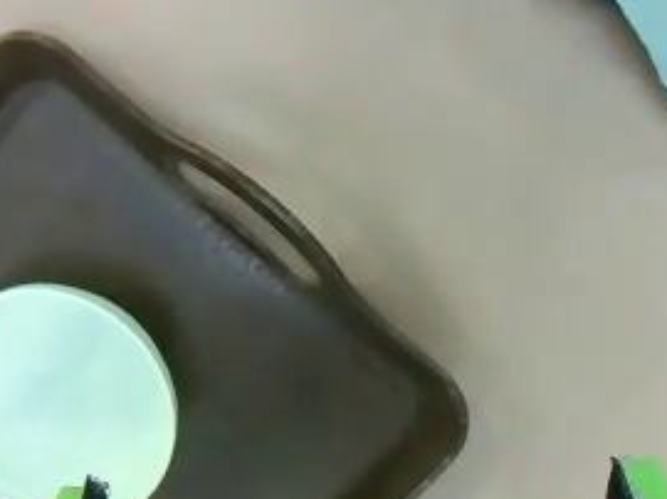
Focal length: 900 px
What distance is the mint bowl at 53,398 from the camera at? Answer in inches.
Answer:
~15.1 inches
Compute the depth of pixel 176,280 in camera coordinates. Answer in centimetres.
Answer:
~42.1 centimetres
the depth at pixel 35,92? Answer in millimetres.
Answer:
~403 millimetres
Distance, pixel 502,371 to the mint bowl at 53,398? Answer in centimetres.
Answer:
~21.3 centimetres
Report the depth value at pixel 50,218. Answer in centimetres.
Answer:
~41.8 centimetres
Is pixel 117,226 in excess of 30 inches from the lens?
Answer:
no
